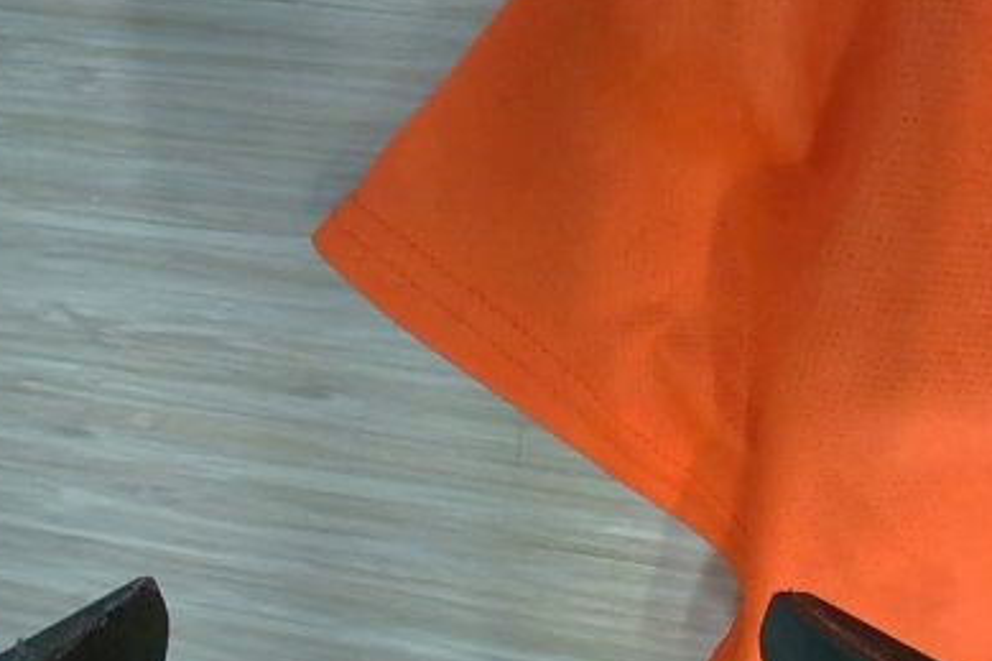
(1) gap between jaw tips and the orange cloth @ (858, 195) (centimetres)? Leave out the unit.
Solution: 9.8
